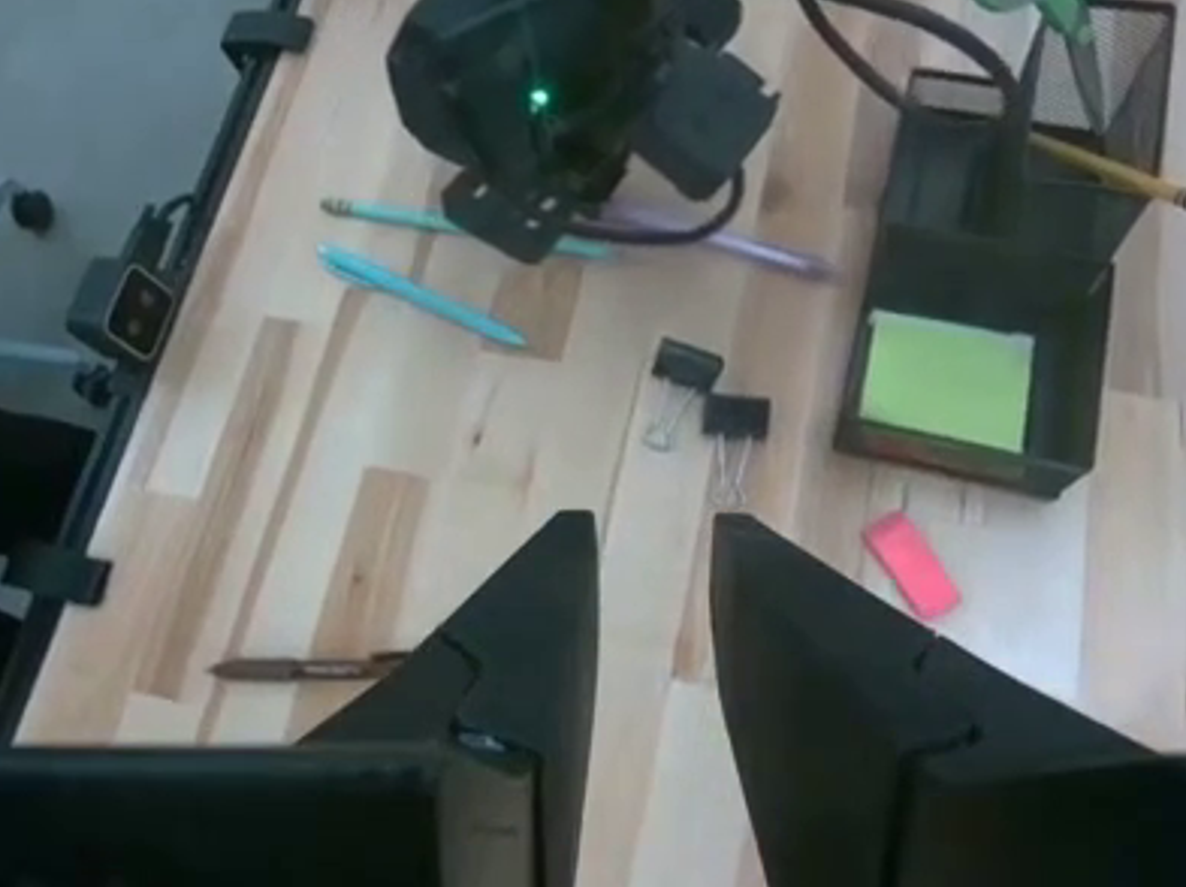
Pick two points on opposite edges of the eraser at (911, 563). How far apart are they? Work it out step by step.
Physical size: about 5.2 cm
Endpoints: (878, 517), (946, 613)
Apparent size = sqrt((946 - 878)^2 + (613 - 517)^2) = 118 px
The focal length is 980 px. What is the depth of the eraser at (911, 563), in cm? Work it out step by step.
Distance = focal length * physical size / apparent size = 980 * 5.2 / 118 = 43.2 cm
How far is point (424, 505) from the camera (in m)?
0.507
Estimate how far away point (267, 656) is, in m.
0.491
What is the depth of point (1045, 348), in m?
0.477
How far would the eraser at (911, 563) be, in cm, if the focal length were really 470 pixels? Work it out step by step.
Distance = focal length * physical size / apparent size = 470 * 5.2 / 118 = 20.7 cm
